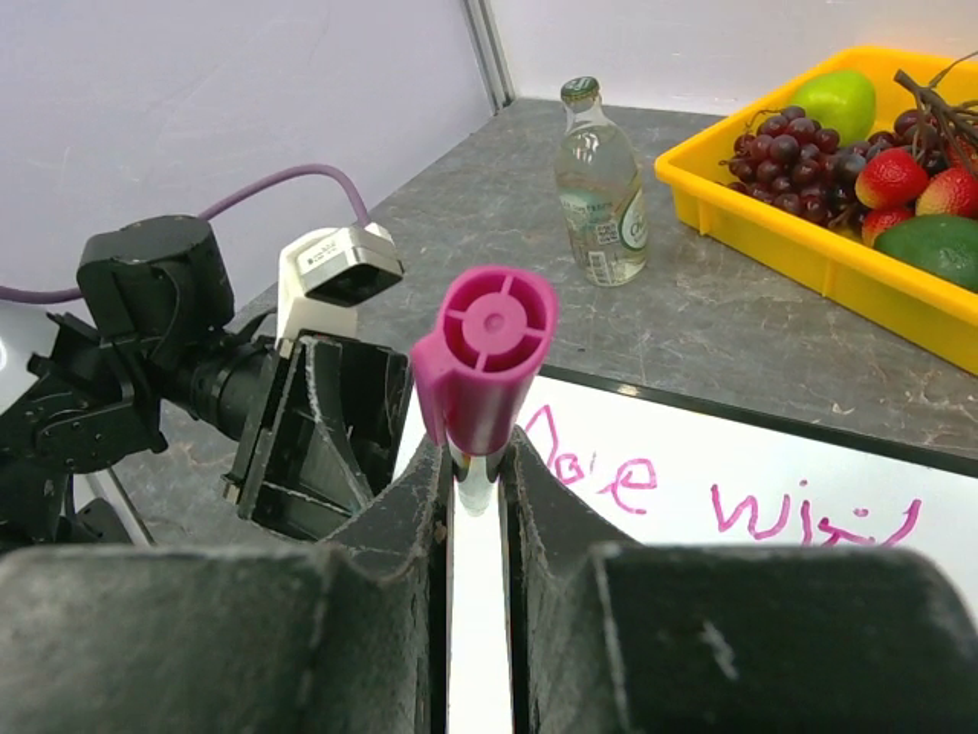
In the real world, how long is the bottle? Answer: 16.7 centimeters.
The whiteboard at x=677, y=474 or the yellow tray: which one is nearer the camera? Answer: The whiteboard.
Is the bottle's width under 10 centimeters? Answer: Yes.
